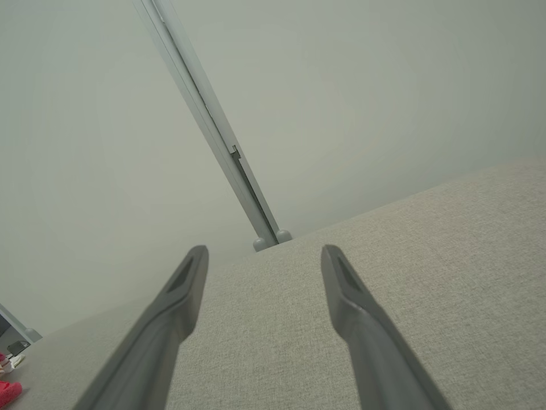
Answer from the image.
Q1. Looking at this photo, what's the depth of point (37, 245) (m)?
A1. 0.828 metres

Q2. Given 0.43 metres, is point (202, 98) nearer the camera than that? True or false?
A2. False

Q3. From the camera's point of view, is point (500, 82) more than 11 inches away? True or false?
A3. True

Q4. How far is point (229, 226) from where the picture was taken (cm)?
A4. 79.8 centimetres

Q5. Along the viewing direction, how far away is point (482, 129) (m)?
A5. 0.687 metres

